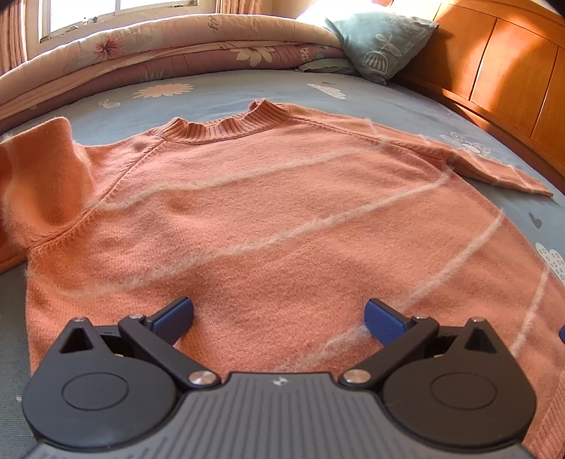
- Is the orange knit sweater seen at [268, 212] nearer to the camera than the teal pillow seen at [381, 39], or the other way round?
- The orange knit sweater.
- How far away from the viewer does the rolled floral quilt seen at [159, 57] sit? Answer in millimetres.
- About 584 millimetres.
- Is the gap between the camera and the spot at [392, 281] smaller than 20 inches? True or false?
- True.
